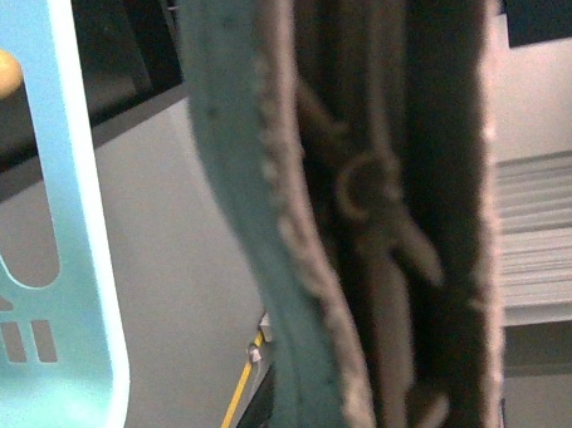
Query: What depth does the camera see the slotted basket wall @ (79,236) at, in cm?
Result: 21
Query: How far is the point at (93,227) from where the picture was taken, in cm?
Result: 21
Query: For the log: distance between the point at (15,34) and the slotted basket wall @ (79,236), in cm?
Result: 8
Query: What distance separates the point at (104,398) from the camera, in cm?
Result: 22
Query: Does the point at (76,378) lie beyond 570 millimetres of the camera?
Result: No.
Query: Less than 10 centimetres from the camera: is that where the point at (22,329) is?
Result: No.
